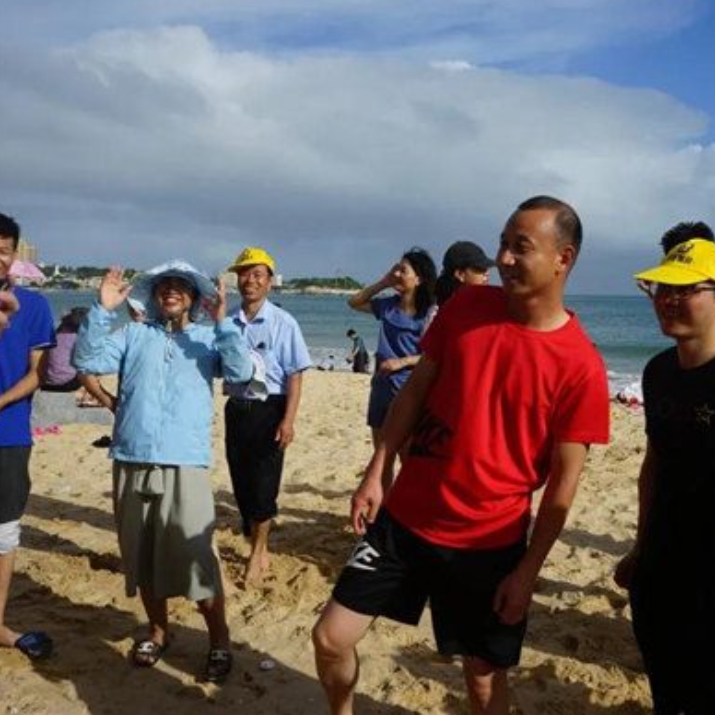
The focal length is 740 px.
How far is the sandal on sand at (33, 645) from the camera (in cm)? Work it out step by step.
Edges: (13, 644), (53, 644)
Physical span ≈ 21.5 cm
Span in pixels = 53 − 13 = 40 px
Depth = focal length × physical span ÷ span in pixels = 740 × 21.5 ÷ 40 = 397.8 cm
